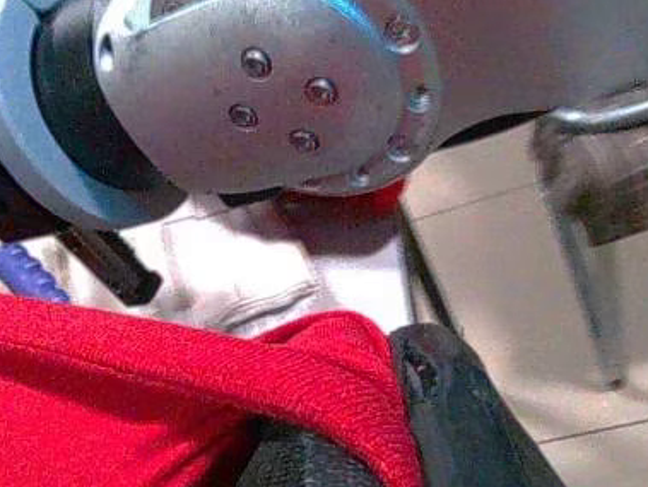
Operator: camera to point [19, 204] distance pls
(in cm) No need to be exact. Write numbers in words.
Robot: eighteen centimetres
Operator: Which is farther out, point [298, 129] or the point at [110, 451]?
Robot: point [298, 129]
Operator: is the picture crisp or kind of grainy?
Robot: kind of grainy
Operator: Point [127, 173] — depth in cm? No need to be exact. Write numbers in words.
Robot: seventeen centimetres
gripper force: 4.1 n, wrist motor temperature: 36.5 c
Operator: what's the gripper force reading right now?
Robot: the gripper force is reading 4.1 n.
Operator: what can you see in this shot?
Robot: red fabric, a silver robot arm, a black gripper finger, something white, a bit of something purple, tiled floor
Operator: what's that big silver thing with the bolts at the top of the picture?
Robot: it's part of a robot arm, looks like one of its joints.
